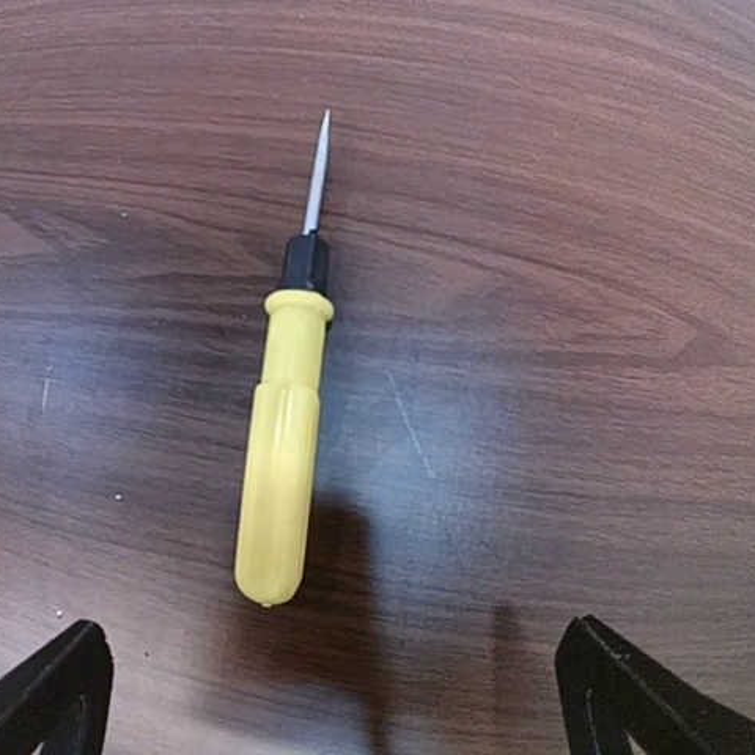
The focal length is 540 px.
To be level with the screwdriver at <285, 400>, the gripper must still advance 5.6 cm.
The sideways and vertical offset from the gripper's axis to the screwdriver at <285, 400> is 1.2 cm to the left and 2.8 cm up.
